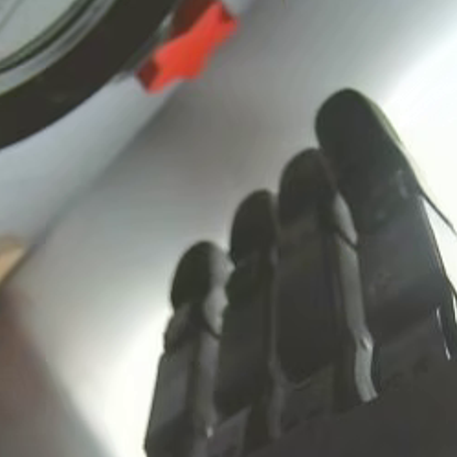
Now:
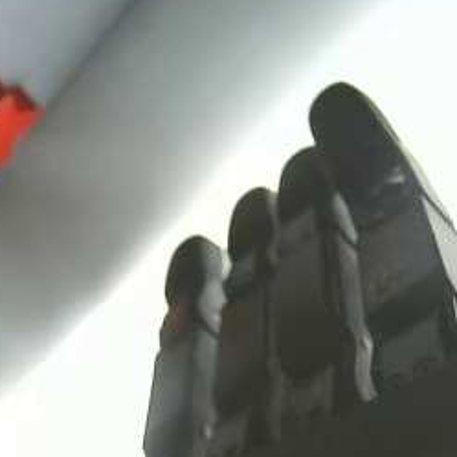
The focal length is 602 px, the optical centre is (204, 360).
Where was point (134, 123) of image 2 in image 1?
[319, 37]
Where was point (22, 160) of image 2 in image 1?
[205, 78]
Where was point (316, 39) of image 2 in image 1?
out of view
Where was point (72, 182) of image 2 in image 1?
[251, 99]
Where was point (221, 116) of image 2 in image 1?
[409, 27]
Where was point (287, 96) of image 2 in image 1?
out of view
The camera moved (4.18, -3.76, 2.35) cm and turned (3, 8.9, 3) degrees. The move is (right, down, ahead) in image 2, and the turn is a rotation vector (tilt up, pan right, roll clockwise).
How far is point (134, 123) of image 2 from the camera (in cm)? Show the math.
In image 1: (319, 37)
Lens distortion: small
Corrected for the turn = (319, 37) rotated by (-3, -8.9, -3) degrees = (207, 78)
Parallax in x = 207 - 134 = 73 px
Pixels from centre = 207 - 204 = 3 px
Depth = (focal length × move right - pixels from centre × move ahead) / parallax = (602 × 4.18 - 3 × 2.35) / 73 = (2516.36 - 7.05) / 73 = 2509.31 / 73 = 34.4 cm
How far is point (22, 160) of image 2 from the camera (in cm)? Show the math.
In image 1: (205, 78)
Lens distortion: small
Corrected for the turn = (205, 78) rotated by (-3, -8.9, -3) degrees = (98, 115)
Parallax in x = 98 - 22 = 76 px
Pixels from centre = 98 - 204 = -106 px
Depth = (focal length × move right - pixels from centre × move ahead) / parallax = (602 × 4.18 - (-106) × 2.35) / 76 = (2516.36 - (-249.1)) / 76 = 2765.46 / 76 = 36.4 cm
